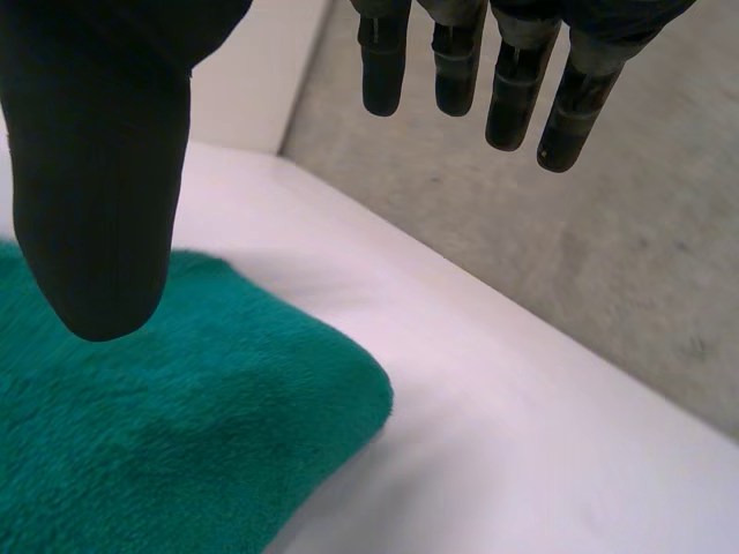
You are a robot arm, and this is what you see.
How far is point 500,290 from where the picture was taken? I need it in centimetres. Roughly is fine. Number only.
67
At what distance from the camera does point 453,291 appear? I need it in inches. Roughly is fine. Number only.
23
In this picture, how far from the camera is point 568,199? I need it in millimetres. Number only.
610
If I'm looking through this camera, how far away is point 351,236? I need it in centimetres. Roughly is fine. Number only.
64
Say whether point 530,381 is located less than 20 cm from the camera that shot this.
No.
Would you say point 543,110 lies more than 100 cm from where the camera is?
No.
